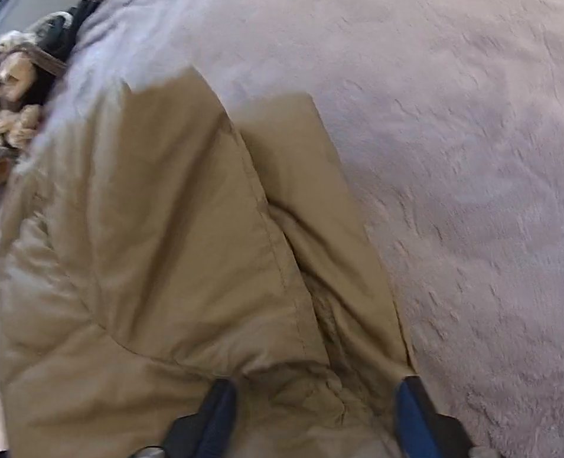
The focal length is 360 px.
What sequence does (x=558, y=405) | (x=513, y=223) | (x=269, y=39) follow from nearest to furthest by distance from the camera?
1. (x=558, y=405)
2. (x=513, y=223)
3. (x=269, y=39)

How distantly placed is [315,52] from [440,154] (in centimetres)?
15.0

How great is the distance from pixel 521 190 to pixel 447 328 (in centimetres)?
8.0

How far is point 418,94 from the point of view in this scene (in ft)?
0.67

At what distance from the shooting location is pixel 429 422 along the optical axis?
0.08 meters

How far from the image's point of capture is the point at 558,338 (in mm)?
121

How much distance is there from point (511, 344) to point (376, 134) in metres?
0.14

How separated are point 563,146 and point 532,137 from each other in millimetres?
18

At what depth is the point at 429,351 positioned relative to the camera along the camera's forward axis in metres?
0.15

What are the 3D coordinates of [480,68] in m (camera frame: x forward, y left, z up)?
(0.186, -0.118, 0.106)

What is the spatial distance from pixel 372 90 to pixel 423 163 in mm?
70

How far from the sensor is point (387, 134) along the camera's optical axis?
0.21 metres

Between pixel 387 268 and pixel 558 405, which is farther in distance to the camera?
pixel 387 268

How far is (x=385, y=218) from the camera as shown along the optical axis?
193 mm

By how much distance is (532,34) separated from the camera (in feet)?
0.56

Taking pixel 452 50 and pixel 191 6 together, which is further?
pixel 191 6

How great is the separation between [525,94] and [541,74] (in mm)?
21

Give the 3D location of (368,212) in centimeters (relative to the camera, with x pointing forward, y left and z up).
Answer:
(20.0, -4.8, 1.0)

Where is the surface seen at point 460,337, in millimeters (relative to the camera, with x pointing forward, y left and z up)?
(148, -83, -49)

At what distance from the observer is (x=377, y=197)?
7.89 inches

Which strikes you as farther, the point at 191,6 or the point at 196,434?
the point at 191,6

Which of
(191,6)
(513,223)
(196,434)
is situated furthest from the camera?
(191,6)

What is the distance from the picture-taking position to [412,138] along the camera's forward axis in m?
0.20
